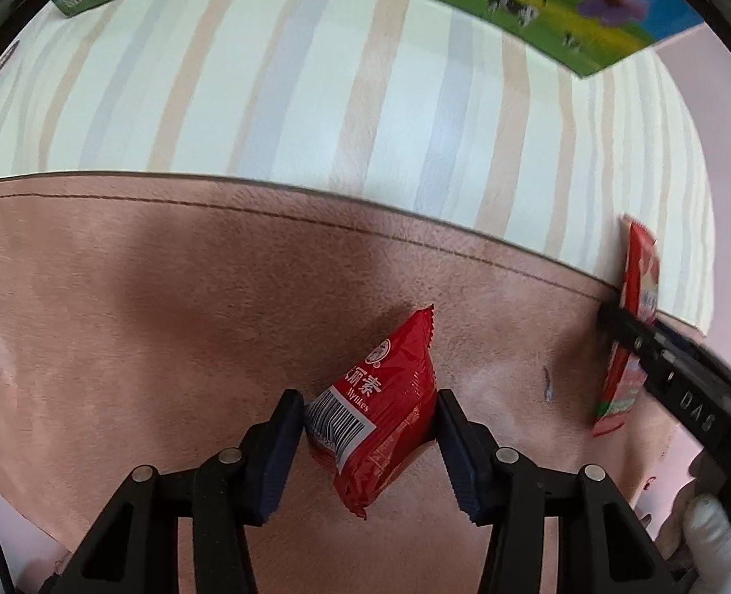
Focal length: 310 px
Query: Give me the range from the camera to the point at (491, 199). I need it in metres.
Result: Depth: 0.117m.
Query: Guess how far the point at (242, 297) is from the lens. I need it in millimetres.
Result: Maybe 110mm.
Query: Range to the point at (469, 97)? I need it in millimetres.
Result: 108mm from the camera.
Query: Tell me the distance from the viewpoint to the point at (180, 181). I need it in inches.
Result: About 3.9in from the camera.
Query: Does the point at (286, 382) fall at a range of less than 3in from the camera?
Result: No
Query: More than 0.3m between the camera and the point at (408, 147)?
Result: No
